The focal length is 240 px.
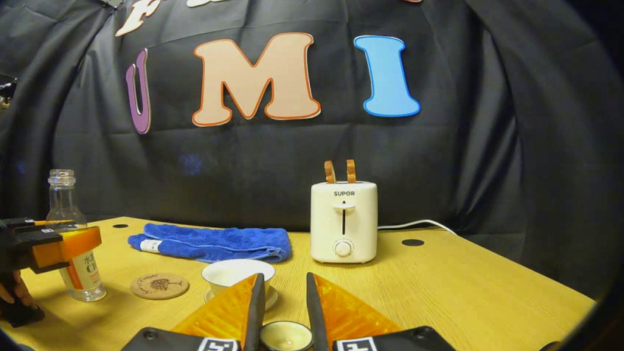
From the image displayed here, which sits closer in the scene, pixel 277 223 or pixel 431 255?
pixel 431 255

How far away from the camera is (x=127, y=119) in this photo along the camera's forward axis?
64.4 centimetres

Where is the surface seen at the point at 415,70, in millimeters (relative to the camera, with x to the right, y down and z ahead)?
(323, -358, 599)

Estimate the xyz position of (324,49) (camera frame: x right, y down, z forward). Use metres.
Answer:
(0.046, -0.430, 0.616)

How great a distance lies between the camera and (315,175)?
652 millimetres

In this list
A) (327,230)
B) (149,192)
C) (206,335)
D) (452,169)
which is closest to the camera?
(206,335)

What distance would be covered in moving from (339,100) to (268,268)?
0.53m

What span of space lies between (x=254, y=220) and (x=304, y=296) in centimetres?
42.6

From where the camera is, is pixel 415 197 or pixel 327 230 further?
pixel 415 197

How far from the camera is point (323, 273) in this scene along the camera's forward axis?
0.39 meters

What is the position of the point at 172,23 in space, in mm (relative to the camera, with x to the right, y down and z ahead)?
(-529, -687, 614)

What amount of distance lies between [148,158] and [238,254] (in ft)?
1.74

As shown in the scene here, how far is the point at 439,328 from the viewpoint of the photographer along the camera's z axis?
0.595 ft

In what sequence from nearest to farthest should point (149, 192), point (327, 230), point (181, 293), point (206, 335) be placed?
point (206, 335) < point (181, 293) < point (327, 230) < point (149, 192)

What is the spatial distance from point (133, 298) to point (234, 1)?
102.4 cm

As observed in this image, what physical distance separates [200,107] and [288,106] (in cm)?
27.1

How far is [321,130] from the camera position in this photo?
63.6 cm

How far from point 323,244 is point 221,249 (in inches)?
8.25

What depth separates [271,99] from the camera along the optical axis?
0.63 meters

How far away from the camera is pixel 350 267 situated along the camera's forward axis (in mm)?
411

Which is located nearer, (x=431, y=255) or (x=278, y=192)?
(x=431, y=255)

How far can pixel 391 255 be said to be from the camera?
0.46 m

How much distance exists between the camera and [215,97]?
621mm
